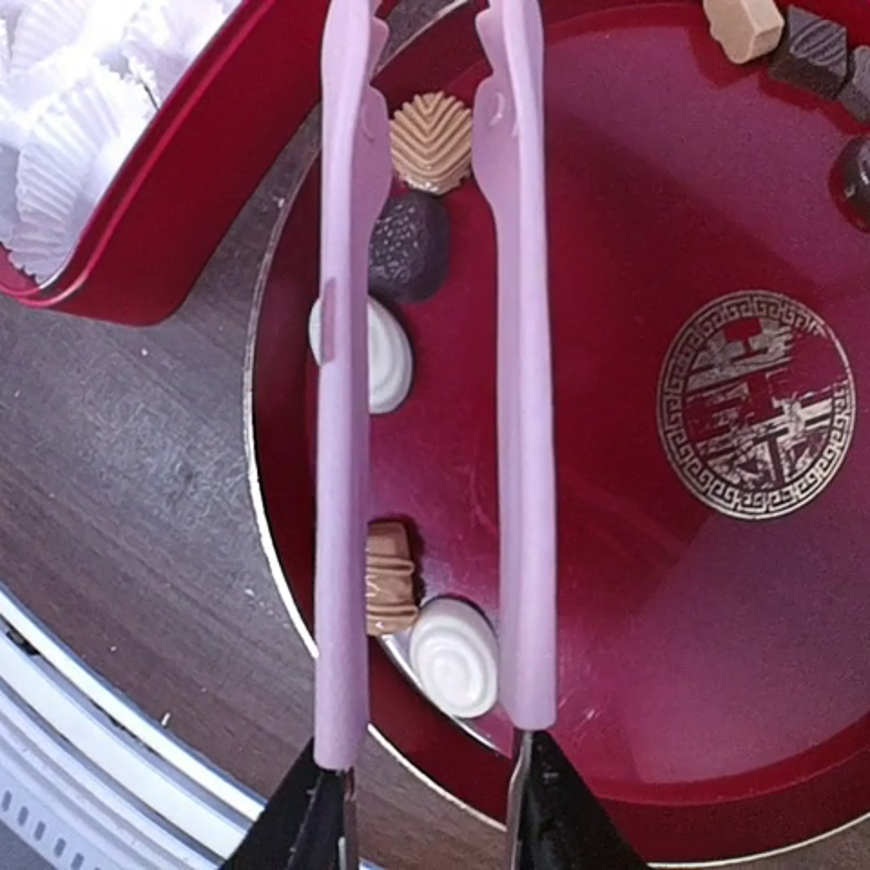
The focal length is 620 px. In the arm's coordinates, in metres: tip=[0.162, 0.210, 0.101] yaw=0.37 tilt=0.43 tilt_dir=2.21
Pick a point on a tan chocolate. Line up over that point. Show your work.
Tan chocolate: pixel (432, 127)
Spot straight below the gripper: (465, 615)
Error right in the image ≈ -0.006 m
Error up in the image ≈ 0.140 m
Image right, in the arm's axes = (cos(yaw), sin(yaw)) = (cos(0.37), sin(0.37)) = (0.932, 0.362)
Image up, in the arm's axes = (-sin(yaw), cos(yaw)) = (-0.362, 0.932)
Move = error right · image right + error up · image up = -0.006 · (0.932, 0.362) + 0.140 · (-0.362, 0.932) = (-0.056, 0.128) m
Target = tip + move = (0.162, 0.210) + (-0.056, 0.128) = (0.106, 0.338) m
Length of the move = √((-0.056)² + 0.128²) = 0.140 m
Already lined up (within 0.02 m)? 0.140 ≥ 0.02, so no
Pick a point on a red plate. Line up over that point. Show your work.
Red plate: pixel (769, 675)
Spot straight below the gripper: (465, 615)
Error right in the image ≈ 0.102 m
Error up in the image ≈ -0.030 m
Image right, in the arm's axes = (cos(yaw), sin(yaw)) = (cos(0.37), sin(0.37)) = (0.932, 0.362)
Image up, in the arm's axes = (-sin(yaw), cos(yaw)) = (-0.362, 0.932)
Move = error right · image right + error up · image up = 0.102 · (0.932, 0.362) + (-0.030) · (-0.362, 0.932) = (0.106, 0.009) m
Target = tip + move = (0.162, 0.210) + (0.106, 0.009) = (0.268, 0.219) m
Length of the move = √(0.106² + 0.009²) = 0.106 m
Already lined up (within 0.02 m)? 0.106 ≥ 0.02, so no
